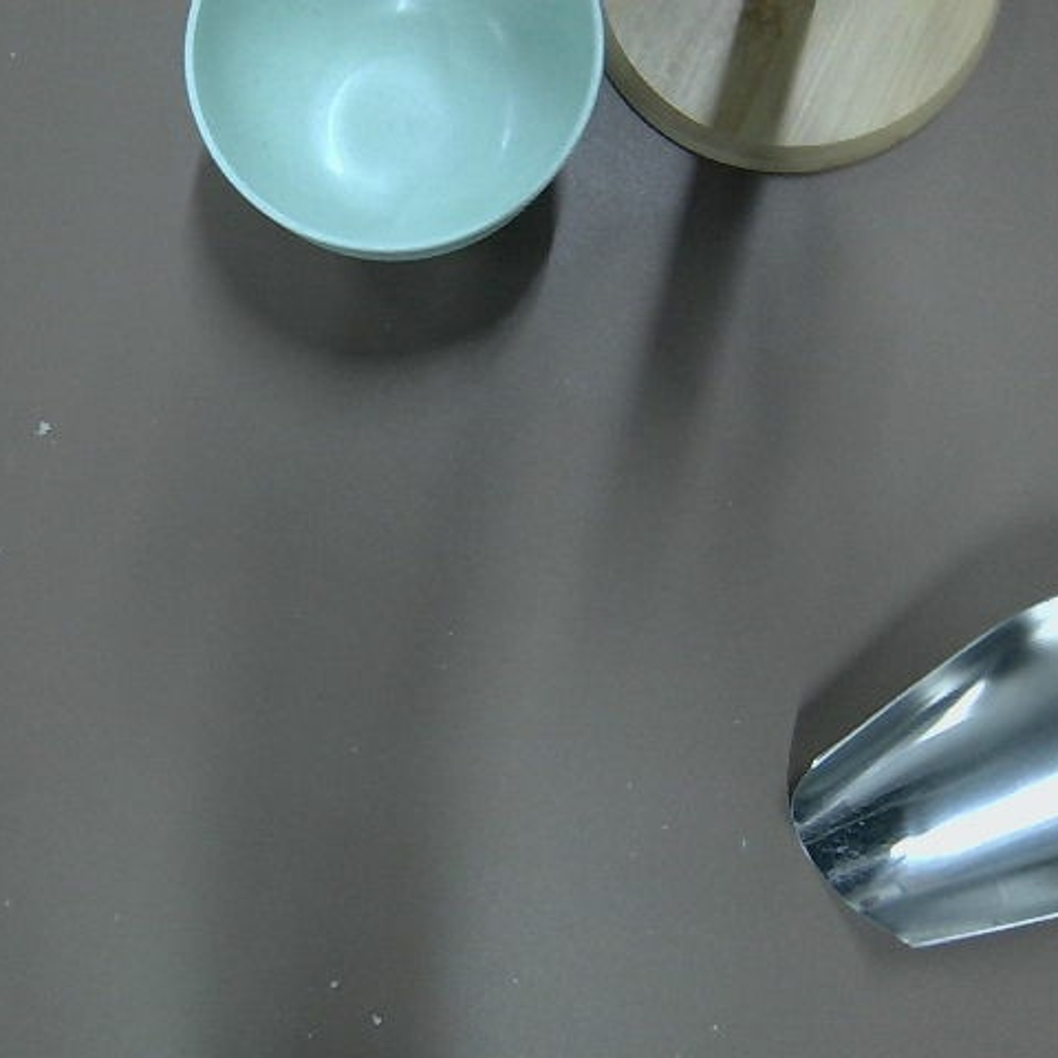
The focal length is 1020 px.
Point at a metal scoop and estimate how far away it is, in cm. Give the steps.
Pixel: (959, 816)
Endpoints: (947, 663), (1005, 925)
Size in pixels = √((1005 - 947)² + (925 - 663)²) = 268 px
Real size ≈ 9.1 cm
Distance from the camera = focal length × real size / size in pixels = 1020 × 9.1 / 268 = 34.6 cm
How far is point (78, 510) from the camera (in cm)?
38.2
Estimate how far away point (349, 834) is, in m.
0.368
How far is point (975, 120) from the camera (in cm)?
37.3
